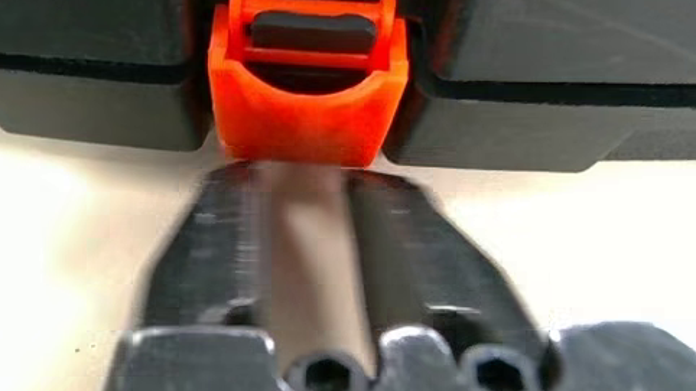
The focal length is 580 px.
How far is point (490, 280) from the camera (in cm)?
6.8
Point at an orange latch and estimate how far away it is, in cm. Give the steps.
Location: (269, 119)
Endpoints: (208, 69), (406, 83)
Apparent span = √((406 − 208)² + (83 − 69)²) = 198 px
Actual span ≈ 2.6 cm
Distance from the camera = focal length × actual span ÷ apparent span = 580 × 2.6 ÷ 198 = 7.6 cm
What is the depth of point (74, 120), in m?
0.099
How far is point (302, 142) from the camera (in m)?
0.087
